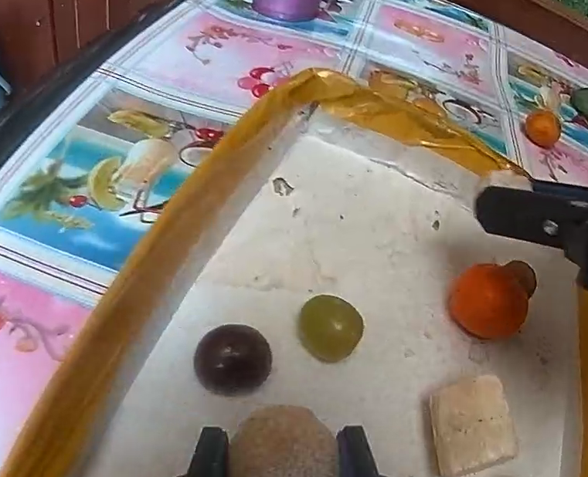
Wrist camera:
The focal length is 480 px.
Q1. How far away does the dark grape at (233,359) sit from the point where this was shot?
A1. 153 mm or so.

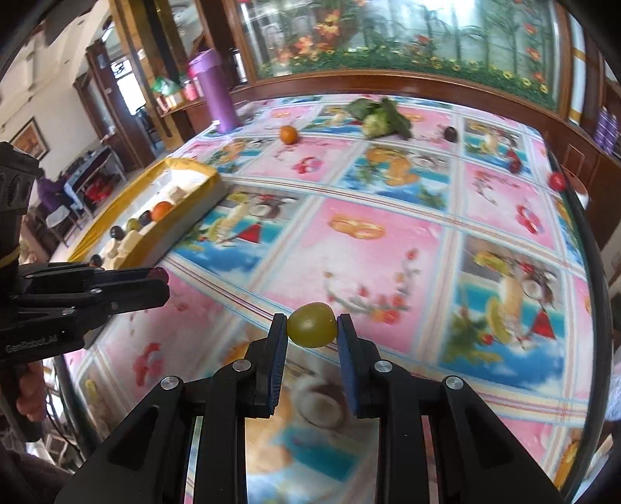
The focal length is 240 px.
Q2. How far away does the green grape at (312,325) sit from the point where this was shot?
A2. 110 mm or so.

